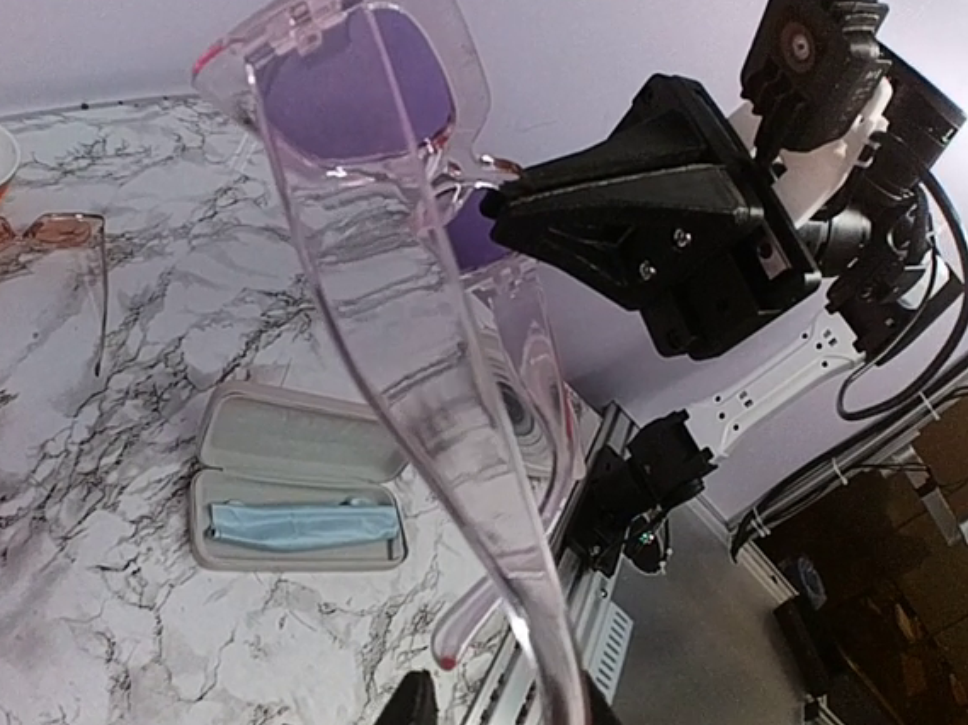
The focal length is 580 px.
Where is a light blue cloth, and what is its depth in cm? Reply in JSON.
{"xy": [274, 528], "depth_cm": 36.9}
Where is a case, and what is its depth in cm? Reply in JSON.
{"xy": [274, 446], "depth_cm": 37.4}
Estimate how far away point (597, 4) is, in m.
0.61
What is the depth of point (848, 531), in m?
2.46
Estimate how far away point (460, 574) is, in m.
0.46
